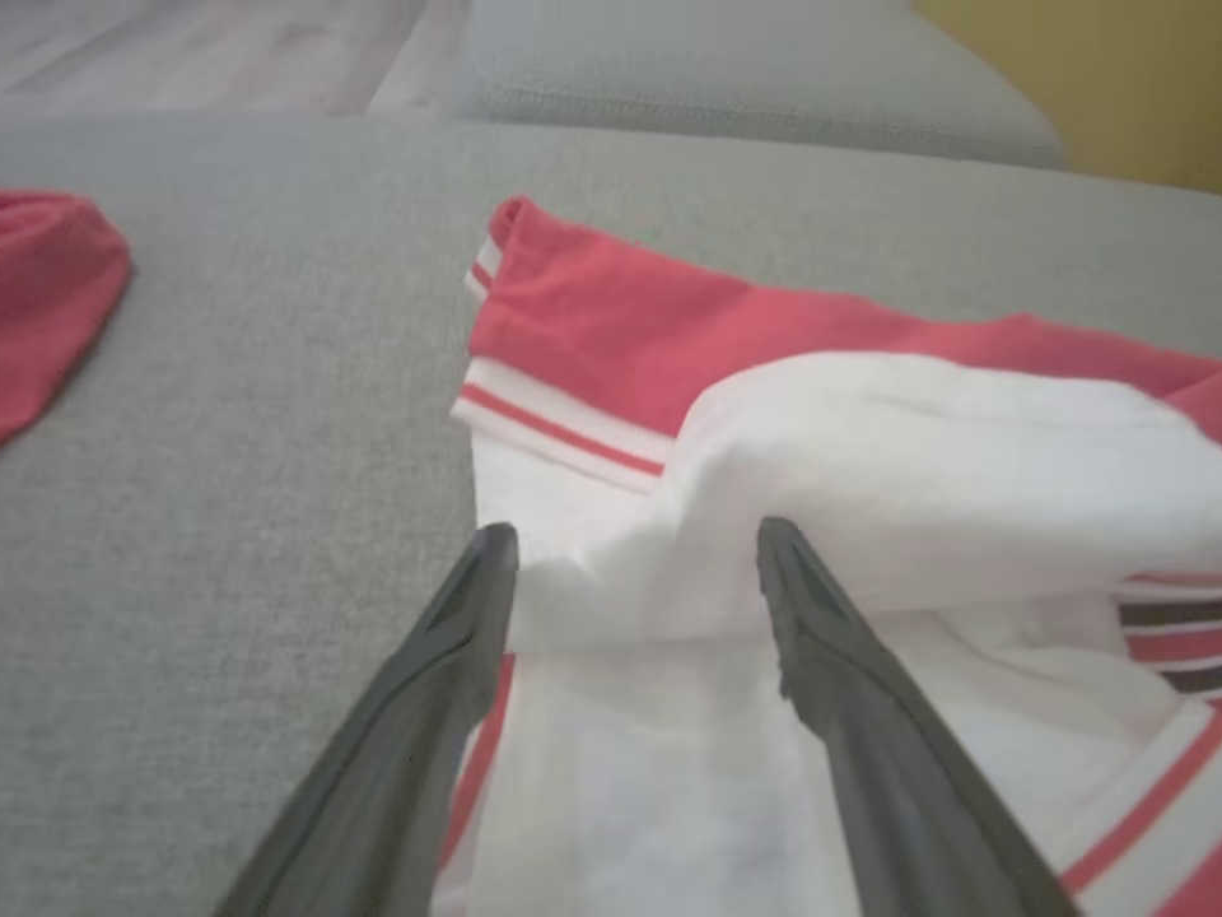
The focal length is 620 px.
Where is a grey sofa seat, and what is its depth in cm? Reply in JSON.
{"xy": [802, 71], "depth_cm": 50.3}
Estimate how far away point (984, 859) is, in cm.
5.5
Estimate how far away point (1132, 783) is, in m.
0.106
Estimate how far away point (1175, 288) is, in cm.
24.3
